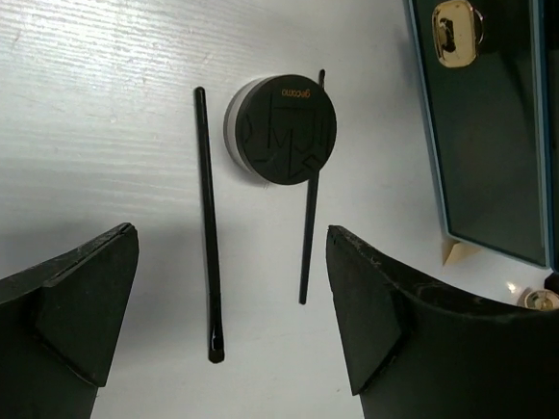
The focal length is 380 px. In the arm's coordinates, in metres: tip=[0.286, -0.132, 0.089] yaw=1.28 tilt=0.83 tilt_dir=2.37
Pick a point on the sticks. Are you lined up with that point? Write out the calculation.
Sticks: at (206, 226)
Spot straight below the gripper: (174, 199)
Offset right in the image ≈ 0.018 m
Offset up in the image ≈ -0.019 m
Image right, in the arm's axes = (cos(yaw), sin(yaw)) = (cos(1.28), sin(1.28)) = (0.287, 0.958)
Image up, in the arm's axes = (-sin(yaw), cos(yaw)) = (-0.958, 0.287)
Move = offset right × image right + offset up × image up = 0.018 × (0.287, 0.958) + (-0.019) × (-0.958, 0.287) = (0.023, 0.012) m
Target = tip + move = (0.286, -0.132) + (0.023, 0.012) = (0.309, -0.120) m
Length of the move = √(0.023² + 0.012²) = 0.026 m
Lined up (within 0.02 m)? 0.026 ≥ 0.02, so no
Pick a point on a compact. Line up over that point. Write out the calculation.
Compact: at (280, 130)
Spot straight below the gripper: (174, 199)
Offset right in the image ≈ 0.053 m
Offset up in the image ≈ 0.039 m
Image right, in the arm's axes = (cos(yaw), sin(yaw)) = (cos(1.28), sin(1.28)) = (0.287, 0.958)
Image up, in the arm's axes = (-sin(yaw), cos(yaw)) = (-0.958, 0.287)
Move = offset right × image right + offset up × image up = 0.053 × (0.287, 0.958) + 0.039 × (-0.958, 0.287) = (-0.022, 0.062) m
Target = tip + move = (0.286, -0.132) + (-0.022, 0.062) = (0.264, -0.070) m
Length of the move = √((-0.022)² + 0.062²) = 0.066 m
Lined up before the move (within 0.02 m)? 0.066 ≥ 0.02, so no
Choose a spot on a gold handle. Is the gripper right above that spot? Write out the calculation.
Gold handle: at (456, 24)
Spot straight below the gripper: (174, 199)
Offset right in the image ≈ 0.158 m
Offset up in the image ≈ 0.100 m
Image right, in the arm's axes = (cos(yaw), sin(yaw)) = (cos(1.28), sin(1.28)) = (0.287, 0.958)
Image up, in the arm's axes = (-sin(yaw), cos(yaw)) = (-0.958, 0.287)
Move = offset right × image right + offset up × image up = 0.158 × (0.287, 0.958) + 0.100 × (-0.958, 0.287) = (-0.050, 0.180) m
Target = tip + move = (0.286, -0.132) + (-0.050, 0.180) = (0.236, 0.048) m
Length of the move = √((-0.050)² + 0.180²) = 0.187 m
Lined up (within 0.02 m)? 0.187 ≥ 0.02, so no
